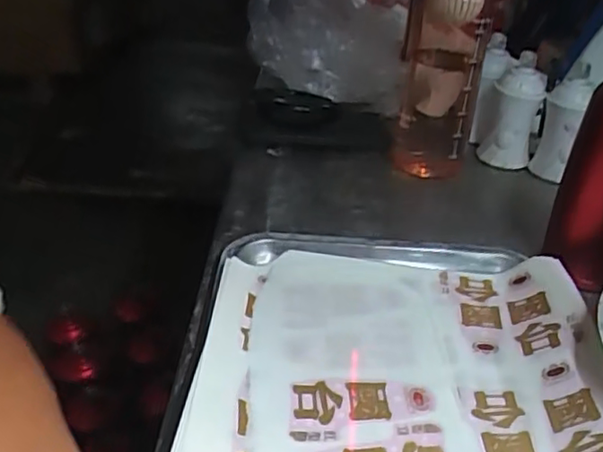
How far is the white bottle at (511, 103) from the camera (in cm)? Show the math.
Opposite edges: (532, 51), (499, 168)
Physical size ≈ 13.7 cm
Size in pixels = √((532 - 499)² + (168 - 51)²) = 122 px
Focal length ≈ 630 px
Depth = focal length · physical size / size in pixels = 630 · 13.7 / 122 = 70.7 cm
